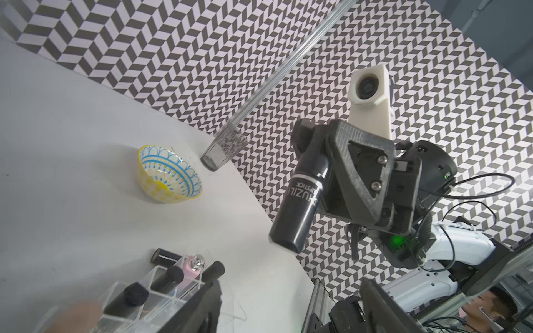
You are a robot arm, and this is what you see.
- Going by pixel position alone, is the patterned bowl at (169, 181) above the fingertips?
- yes
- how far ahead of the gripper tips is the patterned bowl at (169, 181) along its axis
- 11.1 inches
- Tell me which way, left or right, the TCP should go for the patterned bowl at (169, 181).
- left
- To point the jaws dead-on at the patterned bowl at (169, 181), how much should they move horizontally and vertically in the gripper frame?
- left 9.3 inches / down 3.6 inches
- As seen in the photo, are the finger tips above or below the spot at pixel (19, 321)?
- above
